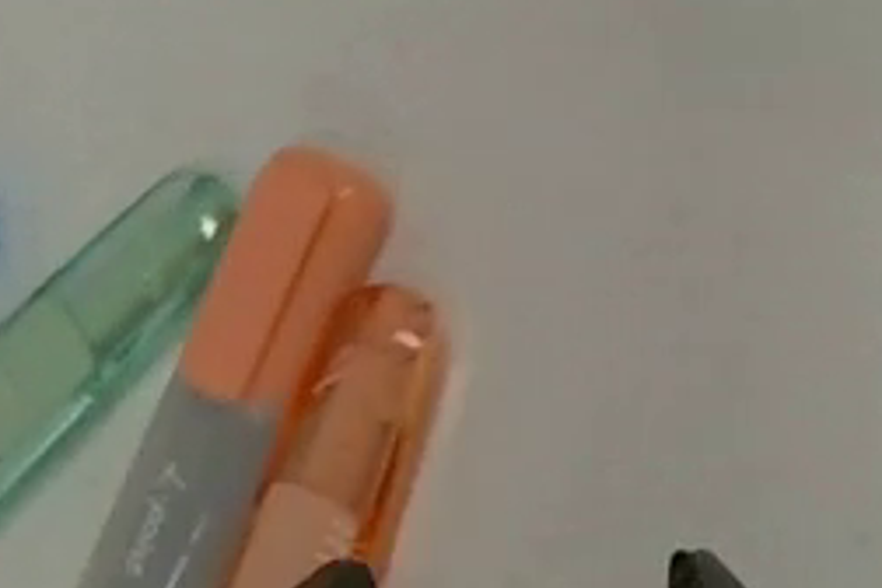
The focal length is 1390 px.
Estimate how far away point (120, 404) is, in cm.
25.8
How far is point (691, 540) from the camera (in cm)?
21.9
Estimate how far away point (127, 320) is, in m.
0.249
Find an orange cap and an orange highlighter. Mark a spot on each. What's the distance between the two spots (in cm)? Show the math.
Orange cap: at (309, 232), depth ≈ 23.1 cm
Orange highlighter: at (334, 502), depth ≈ 22.8 cm
Difference across the image ≈ 4.5 cm
Depth difference = 23.1 − 22.8 = 0.3 cm
Straight-line distance = √(difference across the image² + depth difference²) = √(4.5² + 0.3²) = 4.5 cm
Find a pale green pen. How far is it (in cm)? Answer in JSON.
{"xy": [22, 397], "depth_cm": 25.4}
